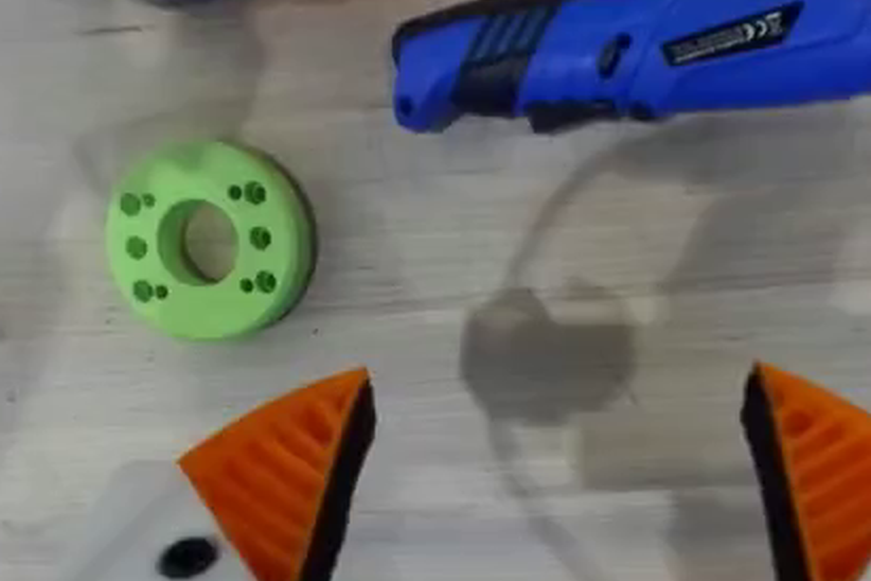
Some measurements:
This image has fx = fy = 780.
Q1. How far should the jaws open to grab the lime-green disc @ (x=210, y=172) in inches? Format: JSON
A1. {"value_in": 3.6}

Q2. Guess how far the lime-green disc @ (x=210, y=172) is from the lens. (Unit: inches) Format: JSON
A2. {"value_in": 13.2}

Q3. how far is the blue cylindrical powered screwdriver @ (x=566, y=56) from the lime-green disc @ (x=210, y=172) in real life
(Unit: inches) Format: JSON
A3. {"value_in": 6.3}

